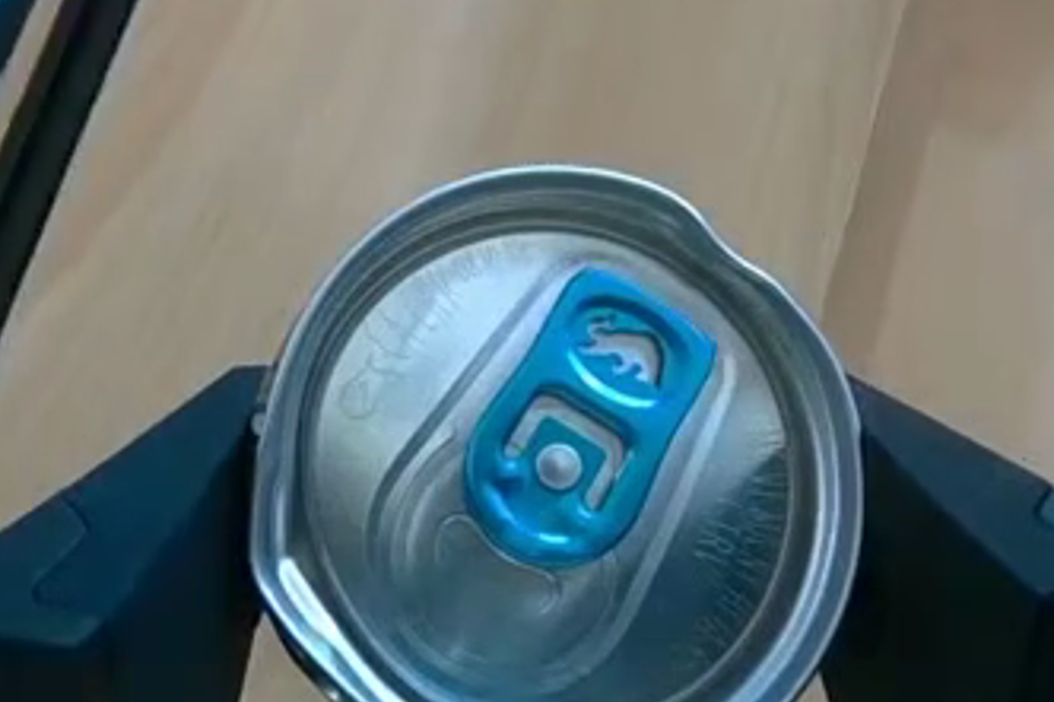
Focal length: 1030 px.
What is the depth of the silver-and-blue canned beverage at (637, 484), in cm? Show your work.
Real span ≈ 4.8 cm
Edge pixels: (263, 451), (860, 505)
Span in pixels = √((860 - 263)² + (505 - 451)²) = 599 px
Distance = focal length · real span / span in pixels = 1030 · 4.8 / 599 = 8.3 cm
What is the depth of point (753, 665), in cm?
8.0
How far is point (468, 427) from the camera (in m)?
0.09
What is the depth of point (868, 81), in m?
0.27
